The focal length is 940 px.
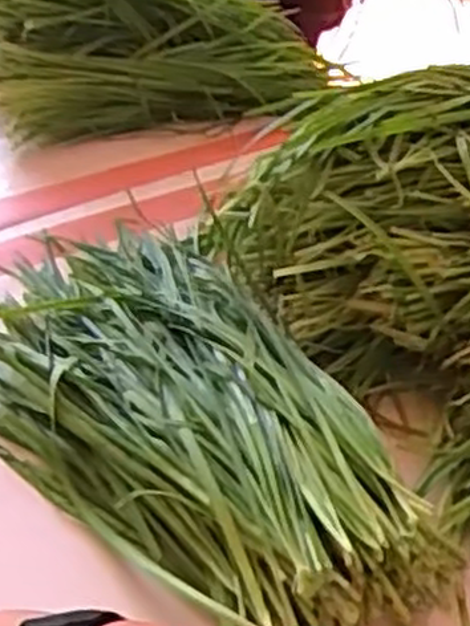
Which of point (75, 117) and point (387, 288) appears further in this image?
point (75, 117)

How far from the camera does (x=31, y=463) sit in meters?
0.512

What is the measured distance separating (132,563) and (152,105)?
1.338ft

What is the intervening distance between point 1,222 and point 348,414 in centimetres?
32.1

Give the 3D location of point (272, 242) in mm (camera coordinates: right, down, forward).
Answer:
(23, -42, 556)

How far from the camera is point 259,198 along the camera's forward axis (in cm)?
55.5

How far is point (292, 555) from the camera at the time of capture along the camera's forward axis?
1.317 ft

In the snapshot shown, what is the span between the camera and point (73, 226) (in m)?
0.660

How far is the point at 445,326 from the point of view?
51.6 cm

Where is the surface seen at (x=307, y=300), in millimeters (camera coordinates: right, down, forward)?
(42, -7, 545)

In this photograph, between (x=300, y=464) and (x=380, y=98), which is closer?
(x=300, y=464)

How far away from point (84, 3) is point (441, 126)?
349 mm

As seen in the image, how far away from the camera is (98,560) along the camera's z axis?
0.459m

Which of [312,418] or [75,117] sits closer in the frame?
[312,418]

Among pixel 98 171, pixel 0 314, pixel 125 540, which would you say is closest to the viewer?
pixel 125 540

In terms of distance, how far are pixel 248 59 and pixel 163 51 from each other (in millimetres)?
72

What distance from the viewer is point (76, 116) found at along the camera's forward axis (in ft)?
2.424

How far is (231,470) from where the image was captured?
44.5 cm

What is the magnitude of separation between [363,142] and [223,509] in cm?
22.9

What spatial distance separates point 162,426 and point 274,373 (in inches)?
2.43

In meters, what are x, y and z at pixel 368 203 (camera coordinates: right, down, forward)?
(0.077, -0.063, 0.538)

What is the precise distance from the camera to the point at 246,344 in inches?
19.88

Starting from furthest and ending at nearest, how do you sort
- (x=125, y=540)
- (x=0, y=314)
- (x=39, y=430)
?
(x=0, y=314)
(x=39, y=430)
(x=125, y=540)
